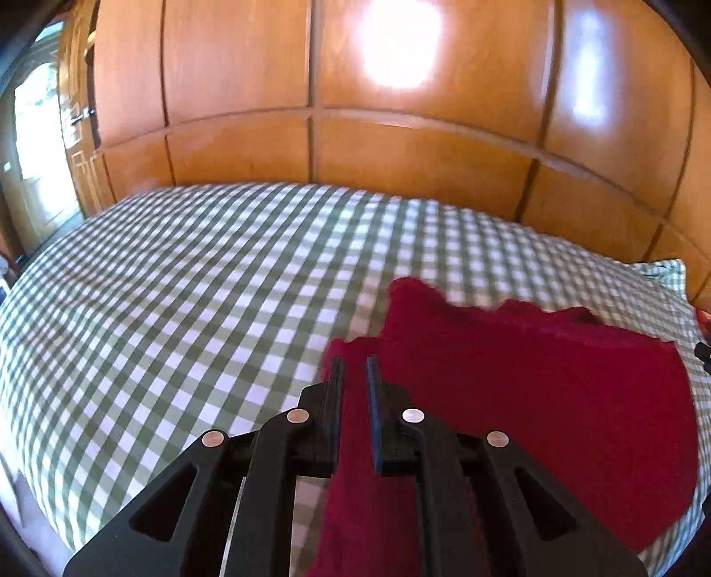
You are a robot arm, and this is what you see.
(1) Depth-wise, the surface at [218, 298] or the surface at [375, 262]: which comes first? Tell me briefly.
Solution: The surface at [218, 298] is nearer.
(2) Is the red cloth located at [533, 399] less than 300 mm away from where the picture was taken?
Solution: yes
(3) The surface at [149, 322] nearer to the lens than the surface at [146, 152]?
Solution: yes
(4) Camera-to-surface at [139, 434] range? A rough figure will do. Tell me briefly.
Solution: Depth: 139 mm.
